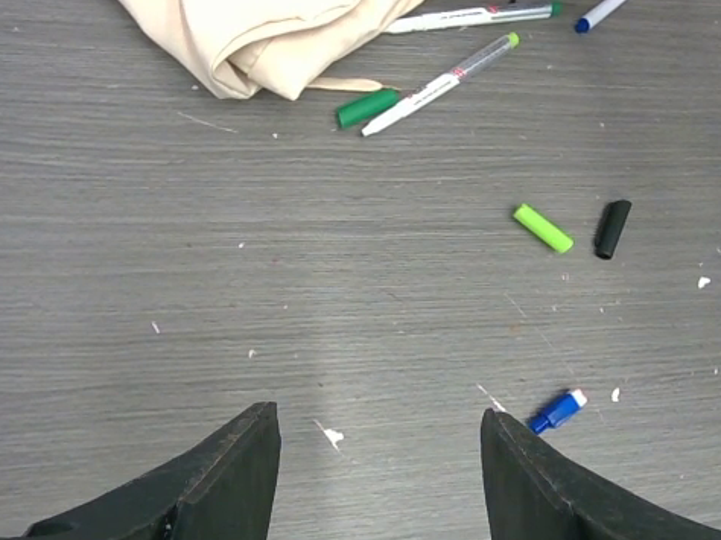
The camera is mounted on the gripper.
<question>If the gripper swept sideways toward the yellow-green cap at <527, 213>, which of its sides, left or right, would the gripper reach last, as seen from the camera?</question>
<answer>right</answer>
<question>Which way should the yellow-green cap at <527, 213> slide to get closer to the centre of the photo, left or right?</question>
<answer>left</answer>
